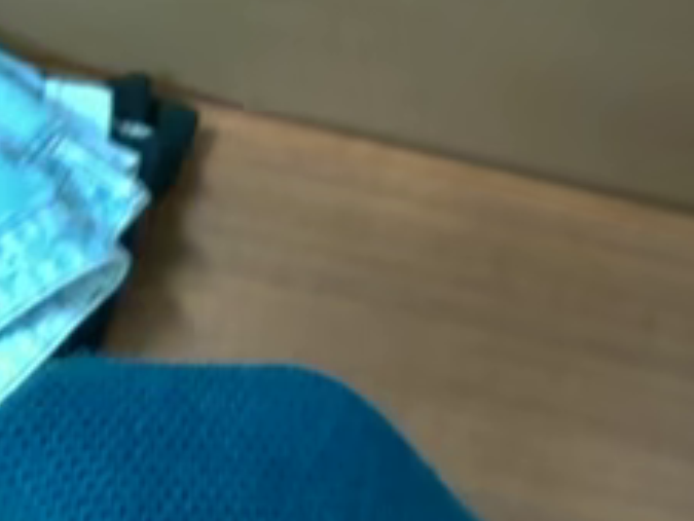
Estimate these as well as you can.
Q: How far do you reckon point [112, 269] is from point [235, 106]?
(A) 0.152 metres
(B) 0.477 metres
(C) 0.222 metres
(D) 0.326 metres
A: (A)
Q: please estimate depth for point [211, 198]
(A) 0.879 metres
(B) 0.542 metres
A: (B)
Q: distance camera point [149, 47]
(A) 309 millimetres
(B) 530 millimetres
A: (B)
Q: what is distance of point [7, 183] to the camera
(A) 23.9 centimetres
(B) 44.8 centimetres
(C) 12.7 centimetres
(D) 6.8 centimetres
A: (B)
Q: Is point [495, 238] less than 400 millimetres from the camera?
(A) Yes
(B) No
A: (B)
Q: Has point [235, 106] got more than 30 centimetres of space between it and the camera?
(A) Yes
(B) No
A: (A)
